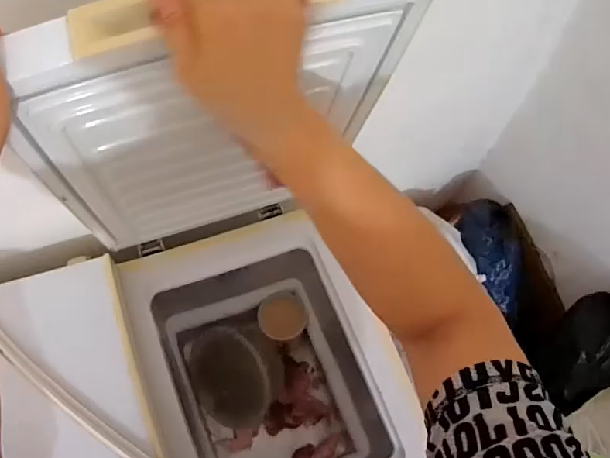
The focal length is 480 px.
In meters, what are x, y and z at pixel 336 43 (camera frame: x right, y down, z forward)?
(0.029, -0.155, 0.381)

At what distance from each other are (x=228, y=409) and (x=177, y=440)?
15.56 inches

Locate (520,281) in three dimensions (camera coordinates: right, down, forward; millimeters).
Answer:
(501, 134, 1029)

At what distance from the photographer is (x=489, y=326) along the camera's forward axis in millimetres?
327

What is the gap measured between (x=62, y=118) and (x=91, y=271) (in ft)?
1.428

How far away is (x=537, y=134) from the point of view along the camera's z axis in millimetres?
951

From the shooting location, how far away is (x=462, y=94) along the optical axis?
1069 mm

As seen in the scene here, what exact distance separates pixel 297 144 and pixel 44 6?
27.8 cm

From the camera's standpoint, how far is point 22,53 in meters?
0.274

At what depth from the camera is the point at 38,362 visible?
0.623 m

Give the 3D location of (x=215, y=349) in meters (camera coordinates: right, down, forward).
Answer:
(-0.186, 0.263, 1.002)

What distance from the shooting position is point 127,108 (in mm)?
350

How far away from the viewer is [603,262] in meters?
0.847

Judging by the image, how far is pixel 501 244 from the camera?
3.469 feet

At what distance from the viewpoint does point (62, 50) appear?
0.286 m
